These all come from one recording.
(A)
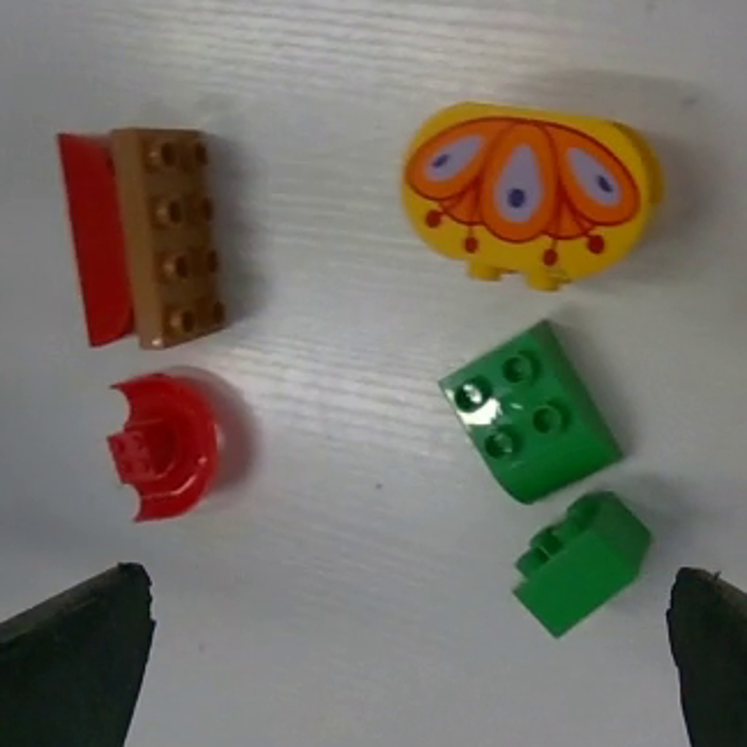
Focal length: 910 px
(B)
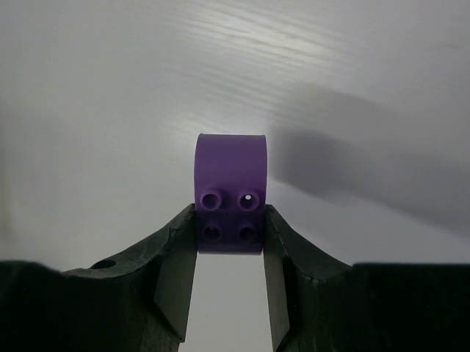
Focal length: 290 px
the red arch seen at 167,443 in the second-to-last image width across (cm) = 3.9
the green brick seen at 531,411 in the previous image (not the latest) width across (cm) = 3.6
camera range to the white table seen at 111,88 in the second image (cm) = 25.6
